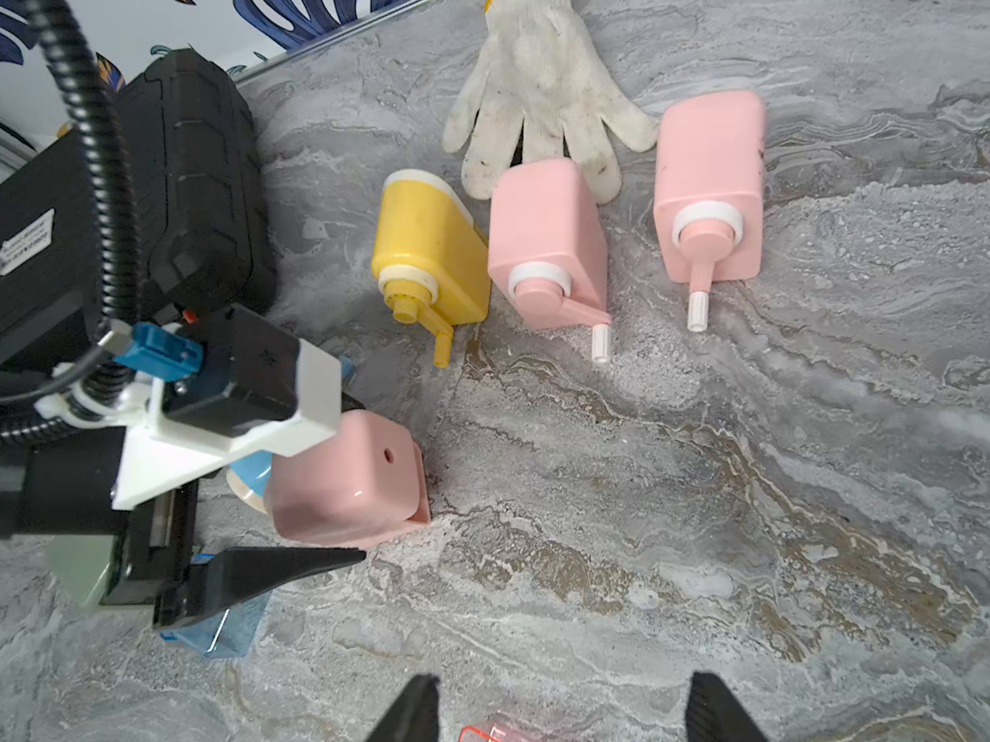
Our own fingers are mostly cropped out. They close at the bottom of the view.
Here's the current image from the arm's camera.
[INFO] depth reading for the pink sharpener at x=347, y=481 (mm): 270
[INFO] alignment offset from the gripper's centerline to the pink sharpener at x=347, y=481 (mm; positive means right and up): -117, -63
